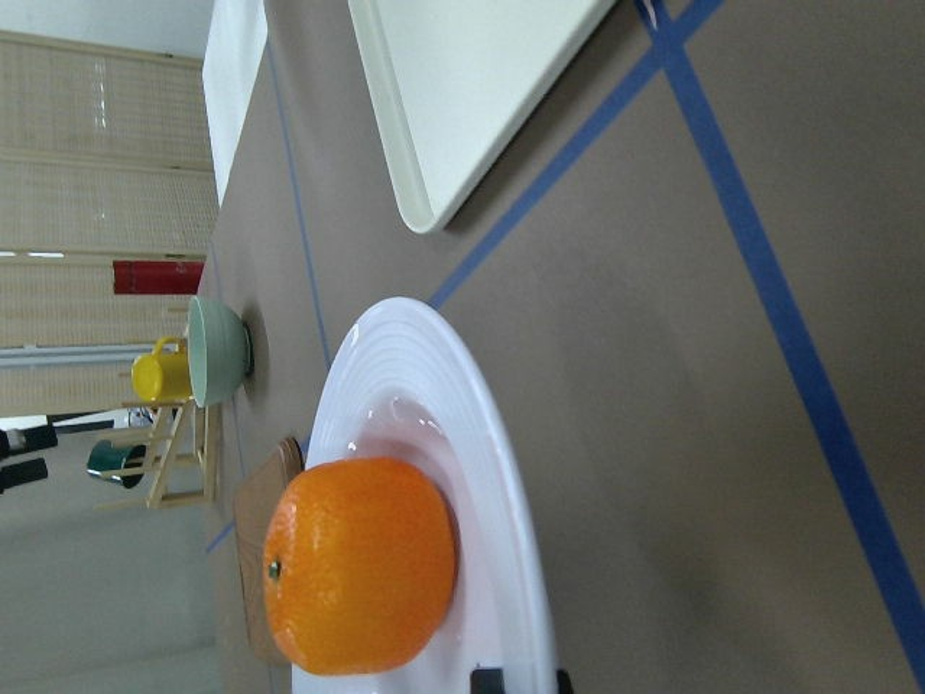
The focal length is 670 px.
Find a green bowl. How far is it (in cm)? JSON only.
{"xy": [220, 343], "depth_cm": 77.2}
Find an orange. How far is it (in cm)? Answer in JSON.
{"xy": [362, 538], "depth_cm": 19.6}
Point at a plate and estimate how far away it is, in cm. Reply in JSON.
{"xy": [406, 396], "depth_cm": 21.1}
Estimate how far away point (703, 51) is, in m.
0.220
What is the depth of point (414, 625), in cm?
20.1
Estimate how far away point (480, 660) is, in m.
0.193
